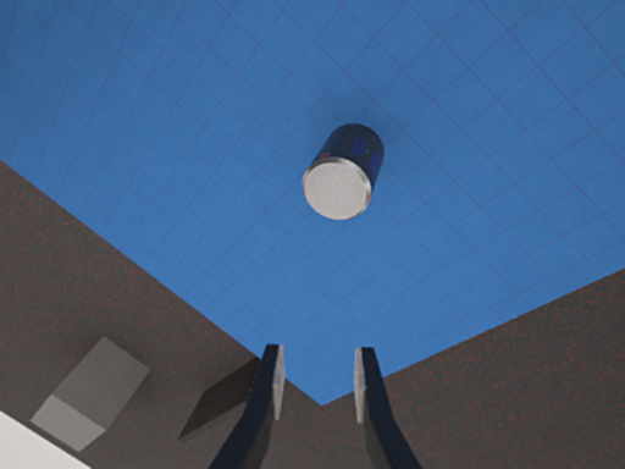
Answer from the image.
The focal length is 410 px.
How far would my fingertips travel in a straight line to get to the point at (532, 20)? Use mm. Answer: ~409mm.
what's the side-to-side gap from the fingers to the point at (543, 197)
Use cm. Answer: Right: 25.7cm.
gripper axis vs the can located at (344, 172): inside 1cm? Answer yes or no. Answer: No.
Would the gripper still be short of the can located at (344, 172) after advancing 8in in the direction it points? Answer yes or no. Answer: Yes.
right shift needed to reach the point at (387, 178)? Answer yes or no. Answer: Yes.
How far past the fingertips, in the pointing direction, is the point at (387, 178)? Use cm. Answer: ~40.4cm.
